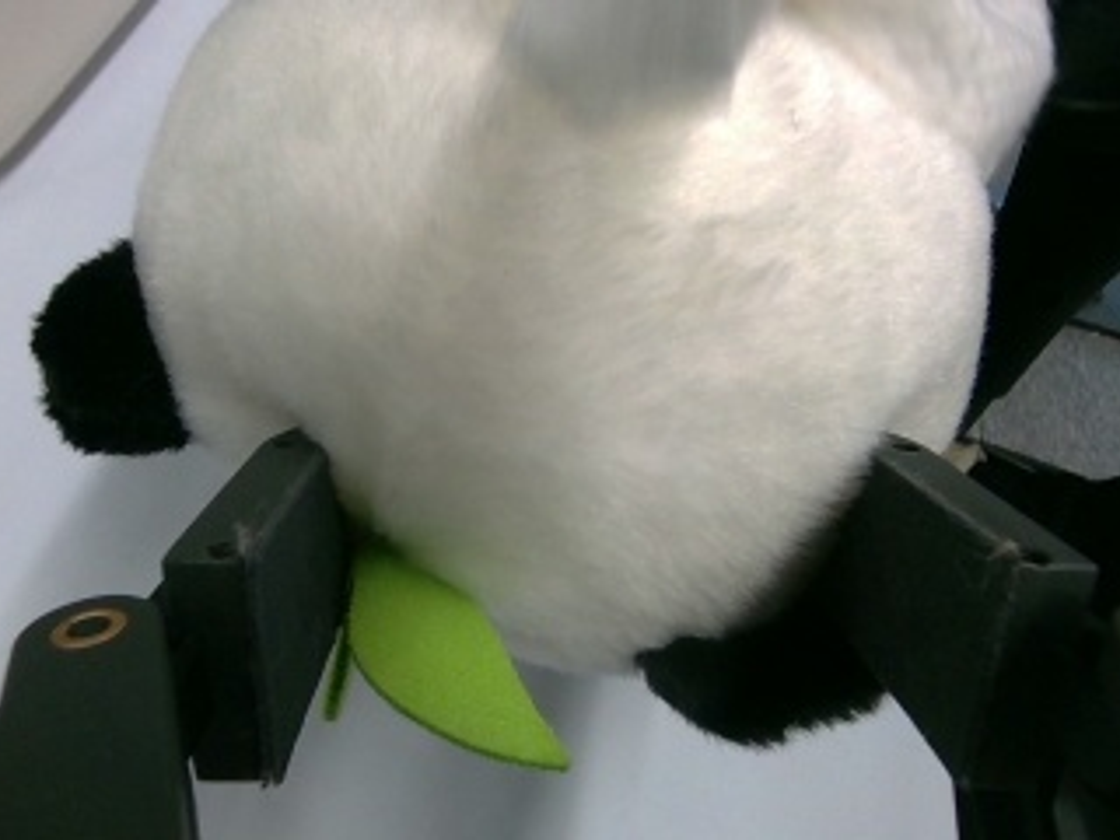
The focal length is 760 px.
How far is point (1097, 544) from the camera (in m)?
0.330
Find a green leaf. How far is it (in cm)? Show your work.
Position in the image: (453, 666)
Opposite edges: (406, 716), (493, 630)
Span in pixels = √((493 − 406)² + (716 − 630)²) = 122 px
Real span ≈ 1.3 cm
Distance = focal length × real span ÷ span in pixels = 760 × 1.3 ÷ 122 = 8.1 cm
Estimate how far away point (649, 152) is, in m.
0.072
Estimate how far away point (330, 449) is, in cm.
8.9
